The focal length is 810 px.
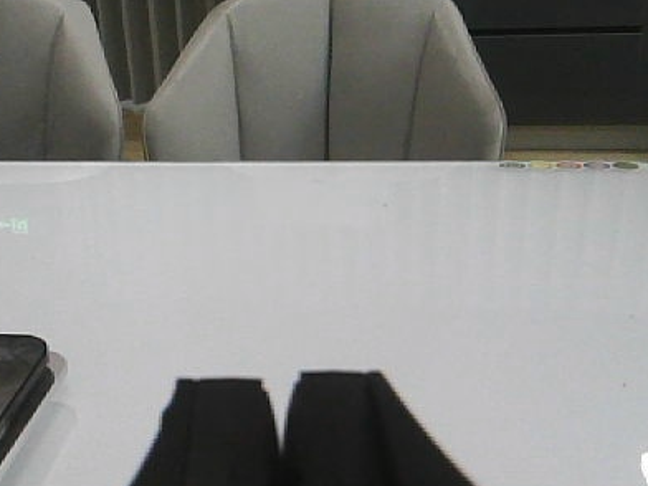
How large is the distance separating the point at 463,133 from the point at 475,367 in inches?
23.76

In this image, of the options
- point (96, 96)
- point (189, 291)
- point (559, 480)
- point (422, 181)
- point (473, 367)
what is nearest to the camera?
point (559, 480)

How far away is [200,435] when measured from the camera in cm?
10.8

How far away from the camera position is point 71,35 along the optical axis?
1140 millimetres

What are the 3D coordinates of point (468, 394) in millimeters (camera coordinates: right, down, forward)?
(83, 88, 486)

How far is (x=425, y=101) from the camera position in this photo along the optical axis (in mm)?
1119

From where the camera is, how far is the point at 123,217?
74.7 centimetres

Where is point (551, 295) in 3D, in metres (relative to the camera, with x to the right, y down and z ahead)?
(0.163, 0.037, 0.605)

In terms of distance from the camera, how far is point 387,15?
115.4 centimetres

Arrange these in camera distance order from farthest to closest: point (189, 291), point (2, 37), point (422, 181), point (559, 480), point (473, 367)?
point (2, 37)
point (422, 181)
point (189, 291)
point (473, 367)
point (559, 480)

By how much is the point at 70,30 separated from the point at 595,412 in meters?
0.94

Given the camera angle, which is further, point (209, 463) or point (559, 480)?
point (559, 480)

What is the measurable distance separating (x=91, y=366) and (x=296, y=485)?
1.428 feet

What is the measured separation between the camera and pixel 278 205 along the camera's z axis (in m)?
0.77

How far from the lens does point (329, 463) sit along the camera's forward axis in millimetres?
102

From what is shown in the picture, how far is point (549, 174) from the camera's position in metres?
0.85

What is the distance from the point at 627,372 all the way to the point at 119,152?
2.562ft

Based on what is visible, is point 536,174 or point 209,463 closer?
point 209,463

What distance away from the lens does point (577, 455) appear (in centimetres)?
43.7

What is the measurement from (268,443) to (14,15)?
1209mm

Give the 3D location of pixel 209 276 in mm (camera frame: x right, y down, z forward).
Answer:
(-89, 26, 629)

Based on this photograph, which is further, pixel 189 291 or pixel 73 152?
pixel 73 152

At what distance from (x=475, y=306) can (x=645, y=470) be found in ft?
0.59
